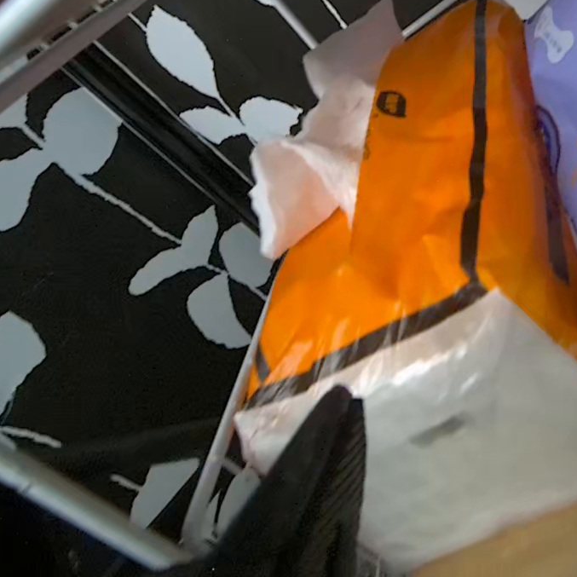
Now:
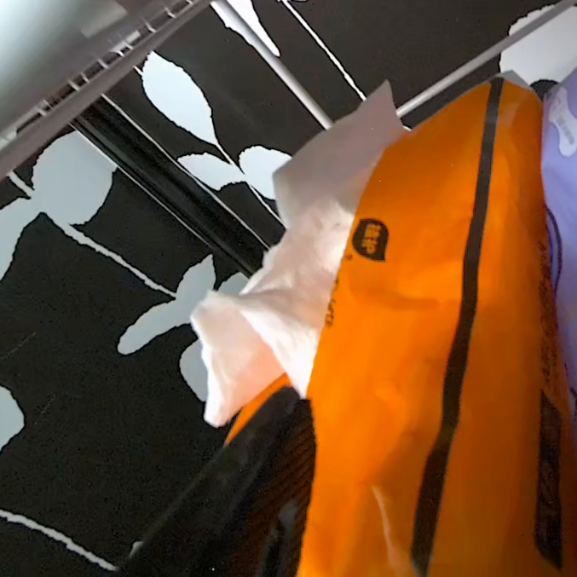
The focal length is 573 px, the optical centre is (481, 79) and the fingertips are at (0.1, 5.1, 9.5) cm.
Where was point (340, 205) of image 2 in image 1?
[362, 82]
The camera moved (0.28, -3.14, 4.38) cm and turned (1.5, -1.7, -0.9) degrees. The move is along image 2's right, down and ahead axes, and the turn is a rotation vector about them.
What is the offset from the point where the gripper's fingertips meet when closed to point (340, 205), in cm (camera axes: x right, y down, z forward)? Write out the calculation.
In image 1: (362, 82)
Lens distortion: small, but non-square pixels can throw off triangulation
Depth by eye ≈ 16.5 cm
Right of the camera ≈ -4.1 cm
Down from the camera ≈ 3.4 cm
Offset = (right, down, depth) - fingertips = (-4.1, 3.4, 16.5) - (0.1, 5.1, 9.5) = (-4.2, -1.7, 7.0) cm
If I closed now, would that point be between the fingertips? no
